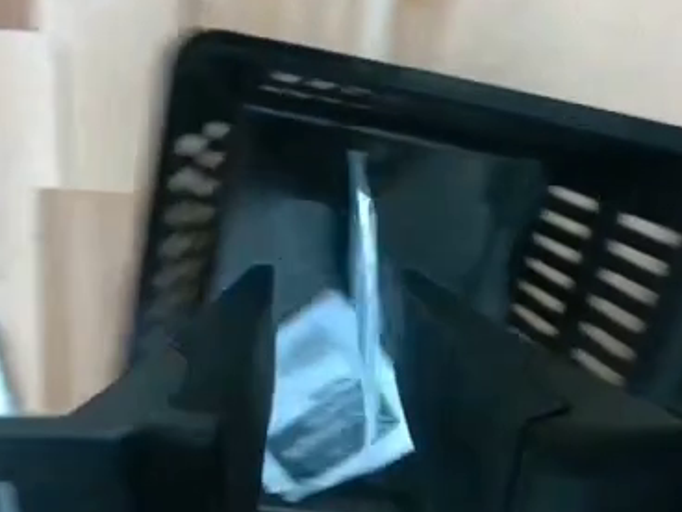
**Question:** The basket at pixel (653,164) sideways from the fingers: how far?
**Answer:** My estimate is 6.9 cm right.

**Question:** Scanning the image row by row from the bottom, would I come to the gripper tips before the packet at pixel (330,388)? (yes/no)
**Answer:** No.

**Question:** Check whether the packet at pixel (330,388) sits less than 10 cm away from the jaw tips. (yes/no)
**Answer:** yes

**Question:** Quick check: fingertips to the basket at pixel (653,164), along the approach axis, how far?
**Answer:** 2.7 cm in the pointing direction.

